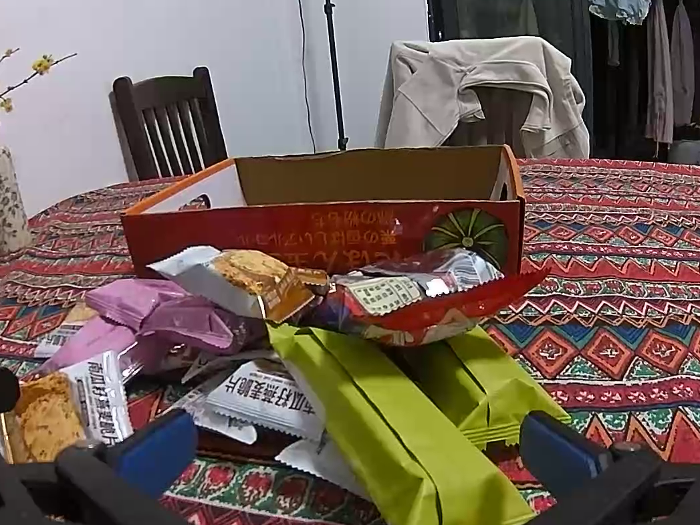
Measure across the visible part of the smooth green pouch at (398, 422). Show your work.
Physical size ≈ 3.8 cm
Endpoints: (347, 462), (429, 400)
Size in pixels = sqrt((429 - 347)^2 + (462 - 400)^2) = 103 px
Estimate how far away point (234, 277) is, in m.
0.25
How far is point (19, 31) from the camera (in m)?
0.67
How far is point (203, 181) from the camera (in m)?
0.52
